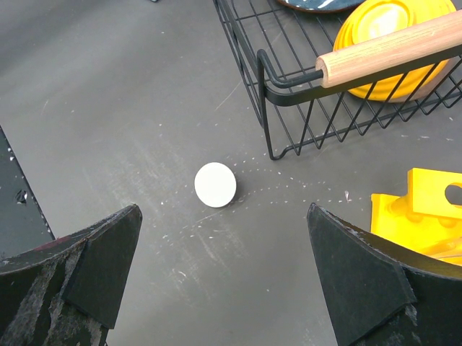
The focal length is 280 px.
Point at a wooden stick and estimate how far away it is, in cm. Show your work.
Pixel: (355, 61)
Edge pixels: (387, 34), (397, 65)
Size in pixels = sqrt((397 - 387)^2 + (65 - 34)^2) = 33 px
True size: about 1.8 cm
Depth = focal length * true size / size in pixels = 280 * 1.8 / 33 = 15.3 cm
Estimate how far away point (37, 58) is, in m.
0.462
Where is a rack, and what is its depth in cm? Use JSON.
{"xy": [278, 41], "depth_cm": 40.5}
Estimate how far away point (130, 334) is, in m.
0.303
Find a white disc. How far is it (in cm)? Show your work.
Pixel: (215, 180)
Edge pixels: (199, 169), (230, 199)
Size in pixels = sqrt((230 - 199)^2 + (199 - 169)^2) = 43 px
True size: about 5.2 cm
Depth = focal length * true size / size in pixels = 280 * 5.2 / 43 = 33.9 cm
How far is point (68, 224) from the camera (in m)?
0.356
